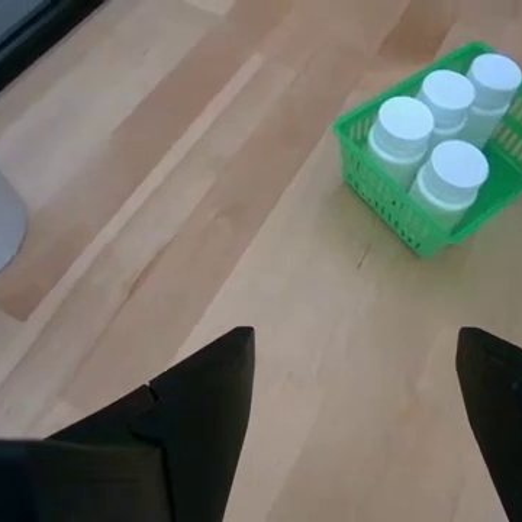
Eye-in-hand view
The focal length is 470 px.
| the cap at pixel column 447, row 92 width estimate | 3.3 centimetres |
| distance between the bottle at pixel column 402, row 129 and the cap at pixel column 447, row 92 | 4.9 centimetres |
